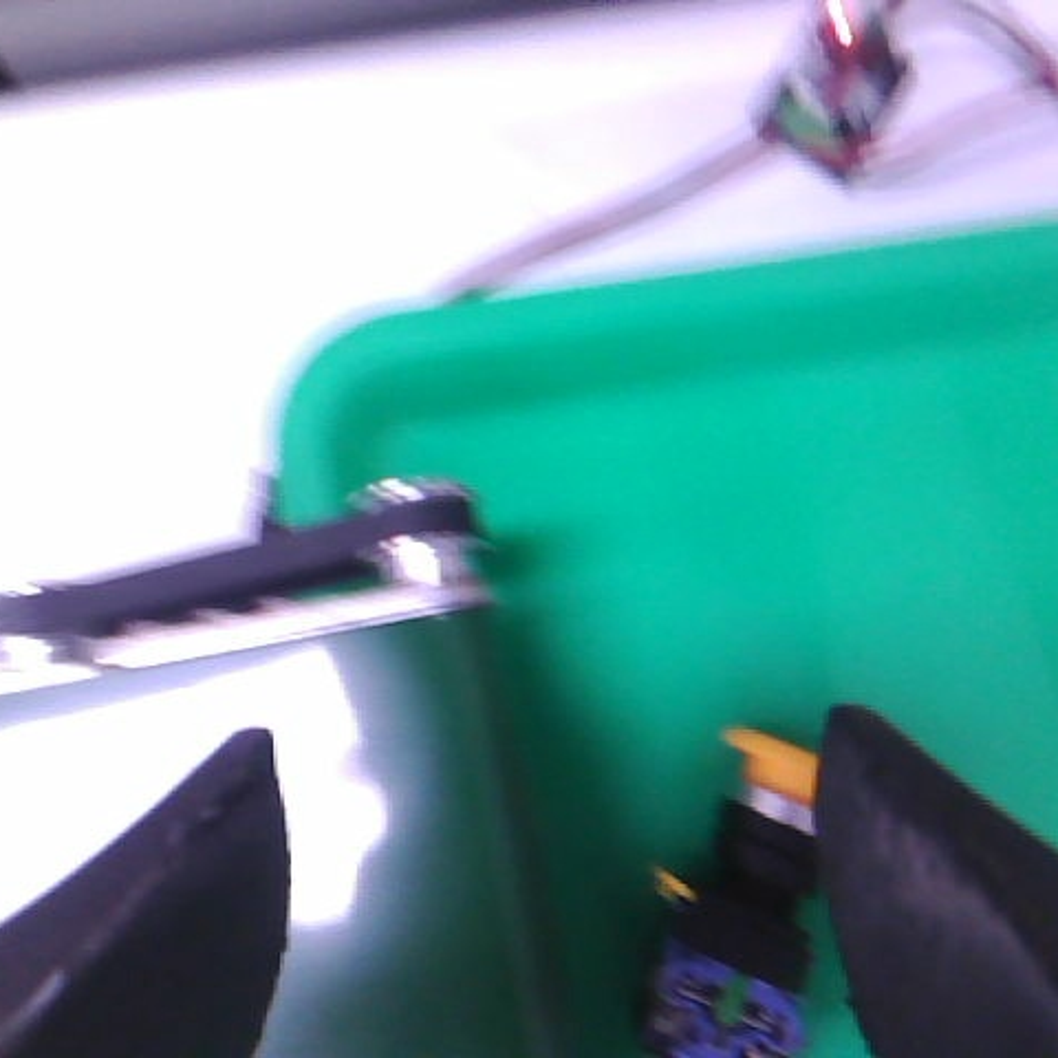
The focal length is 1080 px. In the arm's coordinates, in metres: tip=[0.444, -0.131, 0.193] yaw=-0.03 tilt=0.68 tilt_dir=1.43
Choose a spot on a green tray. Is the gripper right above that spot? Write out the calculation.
Green tray: at (726, 307)
Where the gripper would land: (524, 828)
Error right in the image: about 0.058 m
Error up in the image: about 0.134 m
Image right, in the arm's axes = (cos(yaw), sin(yaw)) = (cos(-0.03), sin(-0.03)) = (1.000, -0.030)
Image up, in the arm's axes = (-sin(yaw), cos(yaw)) = (0.030, 1.000)
Move = error right * image right + error up * image up = 0.058 * (1.000, -0.030) + 0.134 * (0.030, 1.000) = (0.062, 0.132) m
Target = tip + move = (0.444, -0.131) + (0.062, 0.132) = (0.506, 0.001) m
Distance to move = sqrt(0.062^2 + 0.132^2) = 0.146 m
Lined up (within 0.02 m)? 0.146 >= 0.02, so no
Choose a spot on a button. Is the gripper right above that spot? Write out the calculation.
Button: at (746, 937)
Where the gripper would land: (524, 828)
Error right in the image: about 0.054 m
Error up in the image: about -0.024 m
Image right, in the arm's axes = (cos(yaw), sin(yaw)) = (cos(-0.03), sin(-0.03)) = (1.000, -0.030)
Image up, in the arm's axes = (-sin(yaw), cos(yaw)) = (0.030, 1.000)
Move = error right * image right + error up * image up = 0.054 * (1.000, -0.030) + (-0.024) * (0.030, 1.000) = (0.053, -0.026) m
Target = tip + move = (0.444, -0.131) + (0.053, -0.026) = (0.497, -0.157) m
Distance to move = sqrt(0.053^2 + (-0.026)^2) = 0.059 m
Lined up (within 0.02 m)? 0.059 >= 0.02, so no
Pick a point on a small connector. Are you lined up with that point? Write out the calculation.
Small connector: at (836, 89)
Where the gripper would land: (524, 828)
Error right in the image: about 0.101 m
Error up in the image: about 0.215 m
Image right, in the arm's axes = (cos(yaw), sin(yaw)) = (cos(-0.03), sin(-0.03)) = (1.000, -0.030)
Image up, in the arm's axes = (-sin(yaw), cos(yaw)) = (0.030, 1.000)
Move = error right * image right + error up * image up = 0.101 * (1.000, -0.030) + 0.215 * (0.030, 1.000) = (0.107, 0.212) m
Target = tip + move = (0.444, -0.131) + (0.107, 0.212) = (0.551, 0.081) m
Distance to move = sqrt(0.107^2 + 0.212^2) = 0.237 m
Lined up (within 0.02 m)? 0.237 >= 0.02, so no
